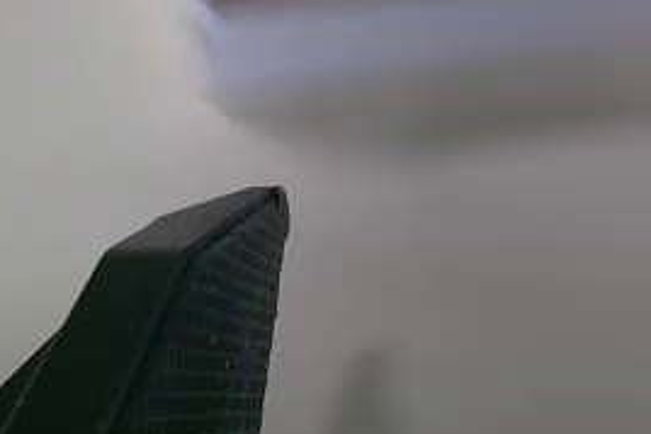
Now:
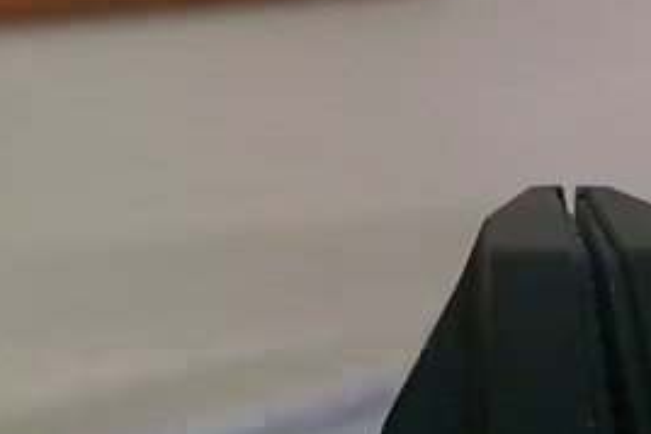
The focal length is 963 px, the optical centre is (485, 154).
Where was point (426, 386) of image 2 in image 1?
on the gripper
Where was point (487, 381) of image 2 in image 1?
on the gripper
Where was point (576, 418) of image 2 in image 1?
on the gripper
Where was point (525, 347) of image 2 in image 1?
on the gripper
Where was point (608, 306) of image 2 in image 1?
on the gripper
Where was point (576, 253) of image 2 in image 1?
on the gripper
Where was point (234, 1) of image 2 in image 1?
out of view
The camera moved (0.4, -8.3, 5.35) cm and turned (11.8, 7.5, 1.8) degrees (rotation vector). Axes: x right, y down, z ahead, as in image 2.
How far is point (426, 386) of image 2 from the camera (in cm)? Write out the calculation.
In image 1: it moves with the camera, so can't triangulate
Depth ≈ 6.8 cm
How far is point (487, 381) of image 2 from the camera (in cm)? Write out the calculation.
In image 1: it moves with the camera, so can't triangulate
Depth ≈ 6.5 cm
